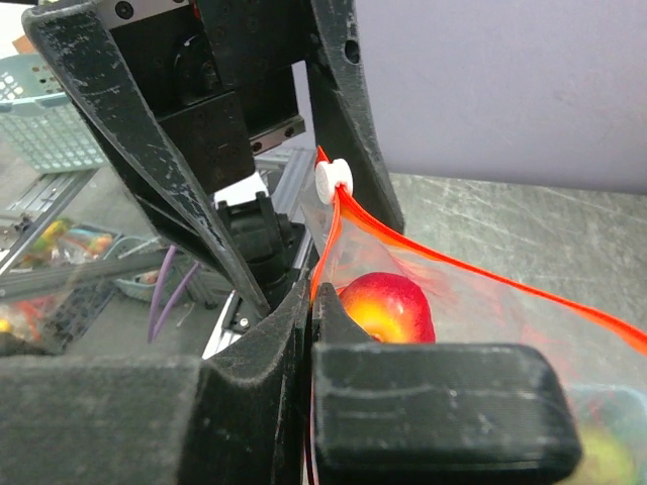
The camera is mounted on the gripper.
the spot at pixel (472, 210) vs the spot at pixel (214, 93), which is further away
The more distant is the spot at pixel (472, 210).
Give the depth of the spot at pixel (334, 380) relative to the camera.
Roughly 0.033 metres from the viewpoint.
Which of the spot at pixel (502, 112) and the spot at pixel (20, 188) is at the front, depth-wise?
The spot at pixel (502, 112), I think.
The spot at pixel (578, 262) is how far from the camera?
I'd estimate 0.566 metres.
